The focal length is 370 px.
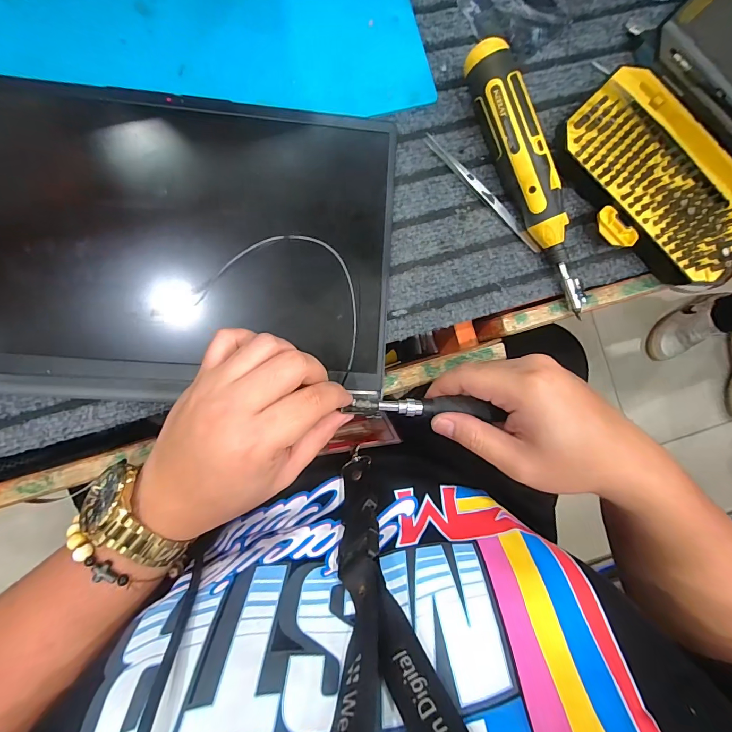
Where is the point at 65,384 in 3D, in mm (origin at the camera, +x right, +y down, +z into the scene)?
(-222, 12, 274)

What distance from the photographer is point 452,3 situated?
0.31 metres

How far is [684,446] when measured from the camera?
1315 millimetres

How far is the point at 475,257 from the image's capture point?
31.0 cm

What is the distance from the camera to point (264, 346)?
236 millimetres

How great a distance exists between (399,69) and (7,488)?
1.476ft

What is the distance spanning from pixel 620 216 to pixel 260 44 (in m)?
0.33

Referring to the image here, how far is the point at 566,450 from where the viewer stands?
0.794ft

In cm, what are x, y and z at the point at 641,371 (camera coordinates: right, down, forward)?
(80.9, 0.9, 110.7)

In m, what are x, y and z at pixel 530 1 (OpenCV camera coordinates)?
(0.146, -0.323, 0.311)

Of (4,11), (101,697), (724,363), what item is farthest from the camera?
(724,363)

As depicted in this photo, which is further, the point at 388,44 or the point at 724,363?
the point at 724,363

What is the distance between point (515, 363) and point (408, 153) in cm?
19.4

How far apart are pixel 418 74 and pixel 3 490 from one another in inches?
18.11

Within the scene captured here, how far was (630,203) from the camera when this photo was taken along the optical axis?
301mm

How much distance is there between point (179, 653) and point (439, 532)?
173 millimetres

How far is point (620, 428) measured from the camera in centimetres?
25.2

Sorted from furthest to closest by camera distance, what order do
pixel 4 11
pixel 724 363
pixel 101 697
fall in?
pixel 724 363
pixel 4 11
pixel 101 697

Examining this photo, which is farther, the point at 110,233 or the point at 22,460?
the point at 22,460

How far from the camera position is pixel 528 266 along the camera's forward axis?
313mm

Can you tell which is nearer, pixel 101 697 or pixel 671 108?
pixel 101 697

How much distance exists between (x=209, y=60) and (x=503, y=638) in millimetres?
445

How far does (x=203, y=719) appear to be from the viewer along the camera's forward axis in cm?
17.4
